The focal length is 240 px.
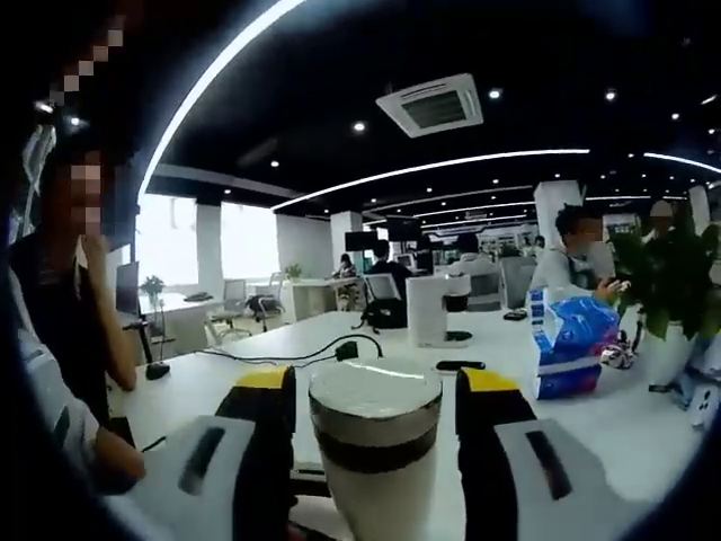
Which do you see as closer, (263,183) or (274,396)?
(274,396)

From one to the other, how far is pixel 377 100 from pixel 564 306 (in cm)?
252.9

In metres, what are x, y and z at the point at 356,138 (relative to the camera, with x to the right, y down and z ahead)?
(-0.268, -1.972, 3.341)

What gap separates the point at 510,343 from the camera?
60.6 centimetres

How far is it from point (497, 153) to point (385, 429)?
4.51m

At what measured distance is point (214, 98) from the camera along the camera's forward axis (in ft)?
5.95

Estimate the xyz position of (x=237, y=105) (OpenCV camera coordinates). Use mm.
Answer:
(-1689, -1965, 2082)

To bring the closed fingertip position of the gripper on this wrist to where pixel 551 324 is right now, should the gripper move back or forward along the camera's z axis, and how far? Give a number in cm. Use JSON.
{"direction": "forward", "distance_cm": 20.2}

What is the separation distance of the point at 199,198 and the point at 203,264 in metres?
1.43

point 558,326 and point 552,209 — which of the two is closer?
point 558,326

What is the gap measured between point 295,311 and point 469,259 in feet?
9.29

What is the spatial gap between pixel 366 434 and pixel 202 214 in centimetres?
545.0

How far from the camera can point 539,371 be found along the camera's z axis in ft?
0.97

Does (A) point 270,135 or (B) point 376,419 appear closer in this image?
(B) point 376,419

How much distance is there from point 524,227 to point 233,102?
6540 mm

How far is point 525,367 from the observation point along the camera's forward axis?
43.6 centimetres

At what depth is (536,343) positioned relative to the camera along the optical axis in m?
0.34

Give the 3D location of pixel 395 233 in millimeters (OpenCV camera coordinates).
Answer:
(322, -439, 3406)

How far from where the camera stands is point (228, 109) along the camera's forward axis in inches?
82.96

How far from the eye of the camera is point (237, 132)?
2.63m

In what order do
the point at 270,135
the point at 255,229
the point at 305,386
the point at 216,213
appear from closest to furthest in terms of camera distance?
the point at 305,386, the point at 270,135, the point at 216,213, the point at 255,229

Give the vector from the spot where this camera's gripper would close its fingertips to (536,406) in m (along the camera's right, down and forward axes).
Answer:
(0.277, 0.196, 0.161)

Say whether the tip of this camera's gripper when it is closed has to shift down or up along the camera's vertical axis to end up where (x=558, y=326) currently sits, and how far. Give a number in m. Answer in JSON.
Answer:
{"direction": "down", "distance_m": 0.046}

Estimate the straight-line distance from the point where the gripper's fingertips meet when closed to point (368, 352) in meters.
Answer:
0.61

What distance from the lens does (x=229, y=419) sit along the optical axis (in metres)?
0.05

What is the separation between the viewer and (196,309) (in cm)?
188.6

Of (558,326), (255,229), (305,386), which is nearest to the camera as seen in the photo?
(558,326)
